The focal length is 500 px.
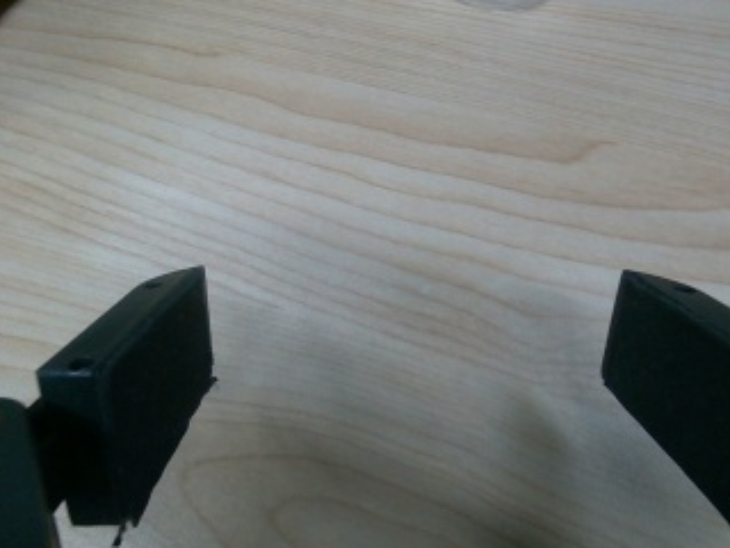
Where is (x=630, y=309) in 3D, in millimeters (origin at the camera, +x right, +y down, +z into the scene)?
(47, 6, 88)

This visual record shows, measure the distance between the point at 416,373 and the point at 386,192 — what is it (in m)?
0.055

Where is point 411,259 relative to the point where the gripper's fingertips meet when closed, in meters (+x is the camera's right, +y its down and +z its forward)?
(0.006, -0.010, 0.023)

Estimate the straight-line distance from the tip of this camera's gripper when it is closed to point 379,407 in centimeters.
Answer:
2.5

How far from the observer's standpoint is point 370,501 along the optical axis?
0.352 ft

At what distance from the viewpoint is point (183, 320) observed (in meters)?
0.082

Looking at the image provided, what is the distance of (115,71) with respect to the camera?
0.173m

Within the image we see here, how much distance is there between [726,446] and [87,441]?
86mm

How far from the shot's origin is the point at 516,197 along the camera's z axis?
145 mm

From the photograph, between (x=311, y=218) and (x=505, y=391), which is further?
(x=311, y=218)

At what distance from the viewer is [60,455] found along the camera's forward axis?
0.205 ft

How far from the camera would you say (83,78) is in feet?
0.563

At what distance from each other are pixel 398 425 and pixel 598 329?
5.6 centimetres

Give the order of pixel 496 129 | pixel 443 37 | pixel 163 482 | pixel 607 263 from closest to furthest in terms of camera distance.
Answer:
pixel 163 482 < pixel 607 263 < pixel 496 129 < pixel 443 37

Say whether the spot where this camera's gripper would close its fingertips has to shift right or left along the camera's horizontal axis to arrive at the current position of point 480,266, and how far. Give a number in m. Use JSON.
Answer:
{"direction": "right", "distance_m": 0.024}

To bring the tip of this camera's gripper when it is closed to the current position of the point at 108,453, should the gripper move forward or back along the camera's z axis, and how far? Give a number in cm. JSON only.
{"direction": "back", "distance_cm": 4.9}

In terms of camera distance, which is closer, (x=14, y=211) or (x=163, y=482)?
(x=163, y=482)

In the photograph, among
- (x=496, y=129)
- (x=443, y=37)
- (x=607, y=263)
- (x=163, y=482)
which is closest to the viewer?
(x=163, y=482)

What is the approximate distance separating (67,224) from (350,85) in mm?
99

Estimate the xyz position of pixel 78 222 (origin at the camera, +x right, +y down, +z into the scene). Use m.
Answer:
(-0.083, -0.015, 0.142)

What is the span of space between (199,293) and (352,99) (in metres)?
0.101

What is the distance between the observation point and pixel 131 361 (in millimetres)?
67

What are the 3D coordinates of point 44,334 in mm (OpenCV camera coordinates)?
(-82, 16, 126)

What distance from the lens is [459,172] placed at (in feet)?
0.492

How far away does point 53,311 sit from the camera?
12.9 centimetres

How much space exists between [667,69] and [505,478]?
0.150 meters

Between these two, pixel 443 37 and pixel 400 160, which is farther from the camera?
pixel 443 37
